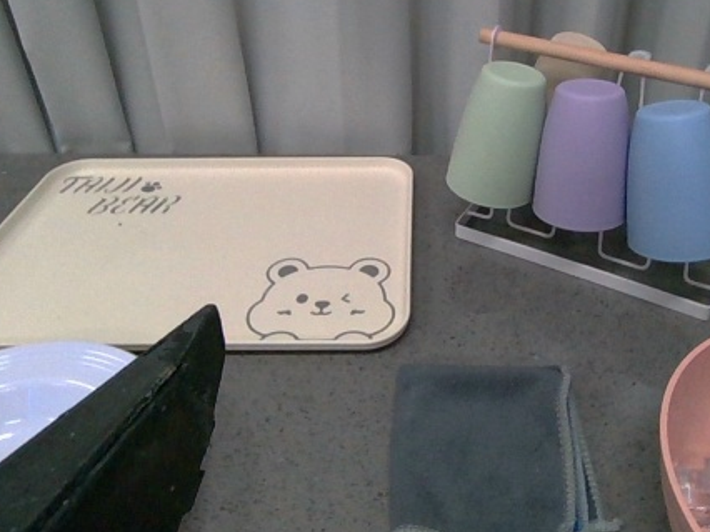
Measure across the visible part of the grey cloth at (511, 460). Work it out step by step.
Actual span ≈ 12.2 cm
Opposite edges: (389, 459), (590, 462)
Span in the image = sqrt((590 - 389)^2 + (462 - 459)^2) = 201 px
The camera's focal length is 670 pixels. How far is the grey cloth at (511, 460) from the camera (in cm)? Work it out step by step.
Distance = focal length * actual span / span in the image = 670 * 12.2 / 201 = 40.7 cm
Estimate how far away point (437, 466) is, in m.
0.399
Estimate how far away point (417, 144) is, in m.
0.775
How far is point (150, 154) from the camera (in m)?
0.763
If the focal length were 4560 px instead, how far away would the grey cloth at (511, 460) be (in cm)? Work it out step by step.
Distance = focal length * actual span / span in the image = 4560 * 12.2 / 201 = 276.8 cm
